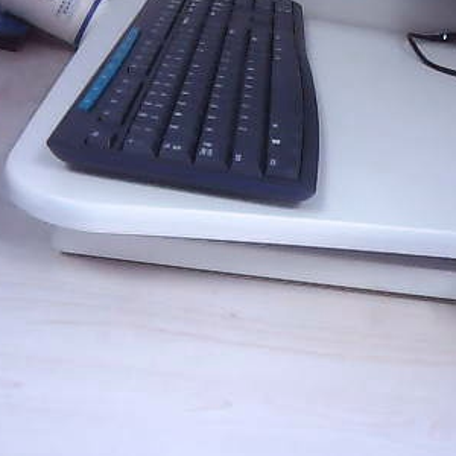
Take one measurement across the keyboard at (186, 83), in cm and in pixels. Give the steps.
True span ~ 15.5 cm
Edge pixels: (99, 69), (315, 104)
Span in the image = sqrt((315 - 99)**2 + (104 - 69)**2) = 219 px
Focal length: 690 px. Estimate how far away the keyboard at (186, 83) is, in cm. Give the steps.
Distance from the camera = focal length * true span / span in the image = 690 * 15.5 / 219 = 48.8 cm
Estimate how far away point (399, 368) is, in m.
0.379
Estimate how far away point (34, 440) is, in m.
0.302
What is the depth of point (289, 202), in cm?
40.2
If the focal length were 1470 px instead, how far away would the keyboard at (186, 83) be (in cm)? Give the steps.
Distance from the camera = focal length * true span / span in the image = 1470 * 15.5 / 219 = 104.0 cm
